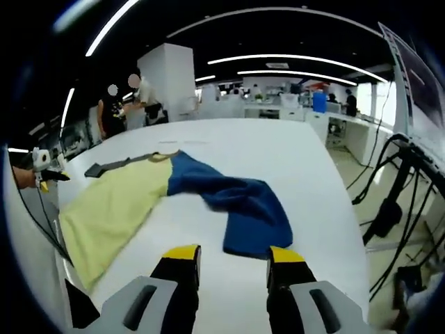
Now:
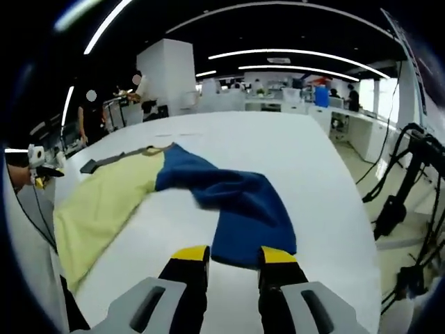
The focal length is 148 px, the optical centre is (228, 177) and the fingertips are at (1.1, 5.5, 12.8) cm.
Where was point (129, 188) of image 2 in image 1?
[143, 193]
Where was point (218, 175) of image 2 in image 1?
[225, 182]
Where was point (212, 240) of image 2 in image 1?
[223, 237]
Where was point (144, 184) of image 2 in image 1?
[157, 189]
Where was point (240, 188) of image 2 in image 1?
[245, 193]
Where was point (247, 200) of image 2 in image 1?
[252, 204]
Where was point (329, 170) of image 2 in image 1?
[323, 175]
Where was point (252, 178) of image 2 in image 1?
[254, 184]
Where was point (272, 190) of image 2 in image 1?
[272, 194]
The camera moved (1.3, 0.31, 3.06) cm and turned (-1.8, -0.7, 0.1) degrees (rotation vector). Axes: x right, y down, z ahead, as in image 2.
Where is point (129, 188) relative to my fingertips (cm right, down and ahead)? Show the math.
Match in image 1: (143, 193)
Lens distortion: too large to triangulate
Depth ≈ 22.3 cm
Right of the camera ≈ -17.9 cm
Down from the camera ≈ 2.1 cm
From the fingertips = (right, down, depth) - fingertips = (-17.9, 2.1, 22.3) - (1.1, 5.5, 12.8) = (-19.0, -3.4, 9.5) cm
Would the fingertips close on that exact spot? no
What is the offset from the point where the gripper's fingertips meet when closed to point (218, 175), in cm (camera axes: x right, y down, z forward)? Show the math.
Match in image 1: (225, 182)
Lens distortion: small
Corrected for the turn = (225, 182) rotated by (1.8, 0.7, -0.1) degrees = (227, 177)
Disparity in x = 227 - 218 = 9 px, too small to triangulate
Depth ≈ 21.8 cm
Right of the camera = (x - centre x) · depth / focal length = (218 - 228) · 21.8 / 148 = -1.5 cm
Down from the camera = (y - centre y) · depth / focal length = (175 - 177) · 21.8 / 148 = -0.3 cm
From the fingertips = (right, down, depth) - fingertips = (-1.5, -0.3, 21.8) - (1.1, 5.5, 12.8) = (-2.6, -5.8, 9.0) cm
Would the fingertips close on that exact spot? no
